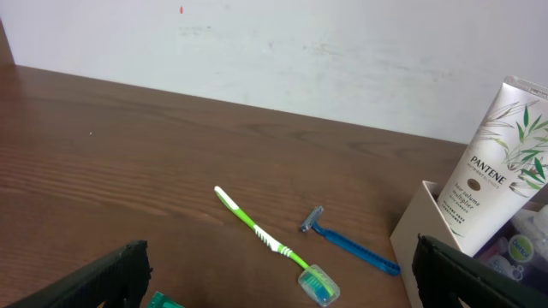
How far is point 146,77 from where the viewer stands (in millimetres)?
596

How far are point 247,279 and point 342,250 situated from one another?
0.115 m

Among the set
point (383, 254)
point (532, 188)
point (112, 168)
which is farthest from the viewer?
point (112, 168)

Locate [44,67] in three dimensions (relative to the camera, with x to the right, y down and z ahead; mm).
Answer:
(-503, -189, 596)

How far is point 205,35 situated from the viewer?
547 millimetres

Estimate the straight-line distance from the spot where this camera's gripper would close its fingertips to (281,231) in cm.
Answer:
23.8

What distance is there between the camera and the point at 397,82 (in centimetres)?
57.5

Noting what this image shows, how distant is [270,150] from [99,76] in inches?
16.78

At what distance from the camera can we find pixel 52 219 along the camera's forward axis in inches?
11.31

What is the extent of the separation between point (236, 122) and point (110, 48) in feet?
1.020

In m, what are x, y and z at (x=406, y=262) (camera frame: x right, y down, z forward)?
(0.140, 0.116, 0.298)

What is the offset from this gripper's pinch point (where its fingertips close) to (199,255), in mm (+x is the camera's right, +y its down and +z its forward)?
(-76, 69, 185)

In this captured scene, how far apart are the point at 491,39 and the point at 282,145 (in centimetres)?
44.8

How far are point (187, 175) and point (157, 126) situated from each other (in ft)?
0.494

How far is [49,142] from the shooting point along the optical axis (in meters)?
0.395

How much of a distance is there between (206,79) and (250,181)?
30.1 centimetres

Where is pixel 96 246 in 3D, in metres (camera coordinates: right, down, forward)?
(-0.176, 0.090, 0.269)

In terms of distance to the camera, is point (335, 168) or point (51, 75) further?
point (51, 75)

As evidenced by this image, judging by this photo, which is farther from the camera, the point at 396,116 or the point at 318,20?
the point at 396,116

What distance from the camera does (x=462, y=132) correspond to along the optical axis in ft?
2.051

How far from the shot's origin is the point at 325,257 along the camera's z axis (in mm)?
304

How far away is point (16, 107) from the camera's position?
45.6cm

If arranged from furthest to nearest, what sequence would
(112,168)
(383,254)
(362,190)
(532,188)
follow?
(362,190) → (112,168) → (383,254) → (532,188)

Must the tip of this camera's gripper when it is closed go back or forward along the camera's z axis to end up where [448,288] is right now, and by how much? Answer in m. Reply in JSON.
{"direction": "back", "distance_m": 0.017}

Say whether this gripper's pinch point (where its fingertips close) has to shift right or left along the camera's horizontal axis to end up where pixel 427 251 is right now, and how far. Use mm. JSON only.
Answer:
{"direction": "right", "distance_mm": 49}

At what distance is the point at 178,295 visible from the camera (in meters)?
0.243
